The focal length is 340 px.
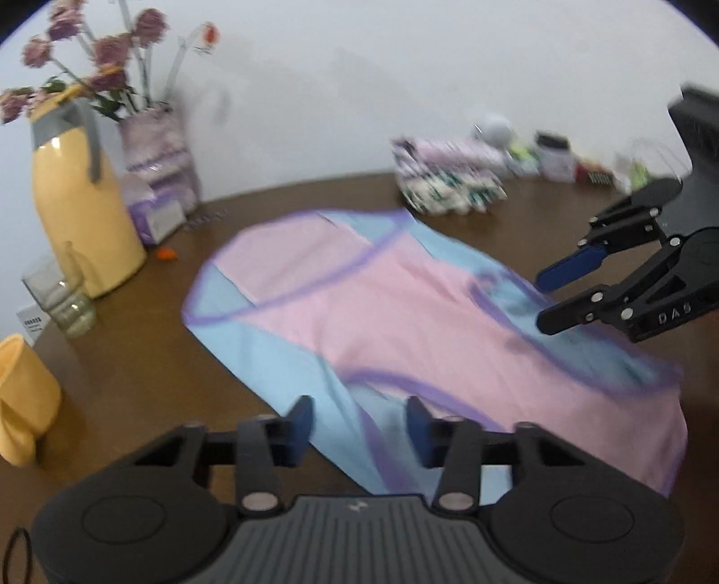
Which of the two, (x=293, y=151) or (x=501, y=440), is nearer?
(x=501, y=440)

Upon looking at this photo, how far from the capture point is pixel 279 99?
533 mm

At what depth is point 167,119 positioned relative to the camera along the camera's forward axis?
448 millimetres

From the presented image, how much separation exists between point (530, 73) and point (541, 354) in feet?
2.20

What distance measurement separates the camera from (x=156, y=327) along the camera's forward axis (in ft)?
1.03

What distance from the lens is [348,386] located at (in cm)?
23.5

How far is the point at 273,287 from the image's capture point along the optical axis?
1.104 feet

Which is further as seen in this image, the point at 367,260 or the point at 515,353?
the point at 367,260

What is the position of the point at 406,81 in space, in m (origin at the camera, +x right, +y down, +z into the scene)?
(0.095, -0.483, 0.526)

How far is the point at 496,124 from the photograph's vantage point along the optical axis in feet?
1.73

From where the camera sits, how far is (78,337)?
0.32 metres

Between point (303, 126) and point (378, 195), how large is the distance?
24.1 centimetres

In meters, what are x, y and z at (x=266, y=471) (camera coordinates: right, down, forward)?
(-0.021, 0.034, 0.069)

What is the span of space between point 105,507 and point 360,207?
1.617ft

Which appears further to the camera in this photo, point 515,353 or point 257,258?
point 257,258

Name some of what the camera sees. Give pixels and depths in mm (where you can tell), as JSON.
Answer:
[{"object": "tissue box", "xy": [157, 216], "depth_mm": 469}, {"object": "yellow jug", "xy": [86, 216], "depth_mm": 316}, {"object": "flower vase", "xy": [157, 148], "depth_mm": 461}, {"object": "yellow cup", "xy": [23, 400]}, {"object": "brown round table", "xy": [135, 373], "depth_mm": 263}, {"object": "glass", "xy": [59, 297]}]

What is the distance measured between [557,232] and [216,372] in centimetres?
45.7

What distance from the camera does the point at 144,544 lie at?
1.54 inches
